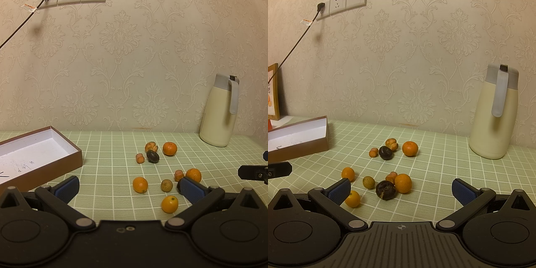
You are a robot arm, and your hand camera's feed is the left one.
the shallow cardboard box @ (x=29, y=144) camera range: 0.432 metres
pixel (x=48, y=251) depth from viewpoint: 0.036 metres
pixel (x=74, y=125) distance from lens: 0.576 metres
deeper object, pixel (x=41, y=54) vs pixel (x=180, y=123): Pixel (x=180, y=123)
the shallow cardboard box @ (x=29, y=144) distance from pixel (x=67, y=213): 0.484 metres
